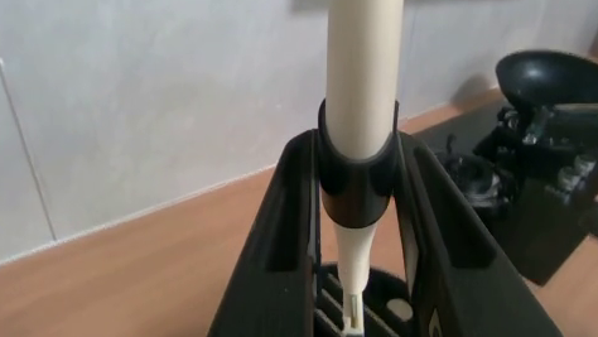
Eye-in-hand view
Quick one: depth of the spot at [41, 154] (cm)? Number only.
52.0
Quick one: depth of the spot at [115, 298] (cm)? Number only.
50.3
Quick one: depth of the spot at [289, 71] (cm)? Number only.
71.1
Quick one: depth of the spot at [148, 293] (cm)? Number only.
51.2
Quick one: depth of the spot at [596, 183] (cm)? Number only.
77.9
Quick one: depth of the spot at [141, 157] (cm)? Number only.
60.9
